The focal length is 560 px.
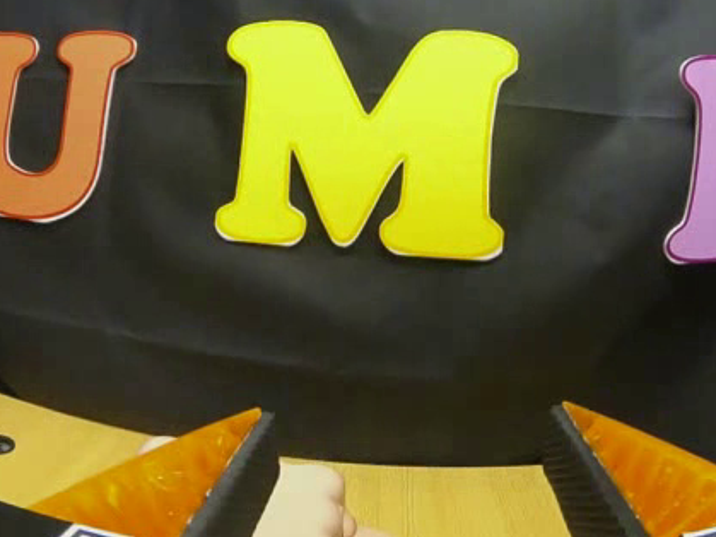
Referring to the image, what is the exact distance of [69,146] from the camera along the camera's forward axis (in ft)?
2.10

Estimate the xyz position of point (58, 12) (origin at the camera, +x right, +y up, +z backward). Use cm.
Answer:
(-43.7, 38.0, -60.7)

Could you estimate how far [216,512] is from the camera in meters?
0.10

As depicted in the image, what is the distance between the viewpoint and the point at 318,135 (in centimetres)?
60.7

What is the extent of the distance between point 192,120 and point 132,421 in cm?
47.5

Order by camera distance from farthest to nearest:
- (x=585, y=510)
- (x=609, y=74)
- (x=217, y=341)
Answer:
(x=217, y=341) > (x=609, y=74) > (x=585, y=510)

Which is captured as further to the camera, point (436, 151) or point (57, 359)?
point (57, 359)

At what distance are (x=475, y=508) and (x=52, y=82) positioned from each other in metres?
0.82

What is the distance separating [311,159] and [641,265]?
42.7 cm

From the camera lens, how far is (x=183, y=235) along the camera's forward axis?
647 millimetres

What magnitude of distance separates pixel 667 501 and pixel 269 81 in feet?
2.02

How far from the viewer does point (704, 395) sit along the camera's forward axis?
65.8 cm

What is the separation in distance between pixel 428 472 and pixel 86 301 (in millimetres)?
516

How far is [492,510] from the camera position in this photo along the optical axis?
596 millimetres

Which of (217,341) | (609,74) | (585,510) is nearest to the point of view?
(585,510)

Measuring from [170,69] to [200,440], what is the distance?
0.61 metres

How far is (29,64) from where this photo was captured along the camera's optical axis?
62.3 centimetres

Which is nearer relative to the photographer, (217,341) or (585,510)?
(585,510)

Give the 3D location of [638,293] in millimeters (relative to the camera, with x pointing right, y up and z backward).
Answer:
(347, -45, -621)

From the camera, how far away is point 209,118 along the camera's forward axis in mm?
617

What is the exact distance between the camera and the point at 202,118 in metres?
0.62

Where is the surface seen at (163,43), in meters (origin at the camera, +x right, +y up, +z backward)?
(-0.255, 0.308, -0.604)

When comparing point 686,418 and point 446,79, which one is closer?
point 446,79
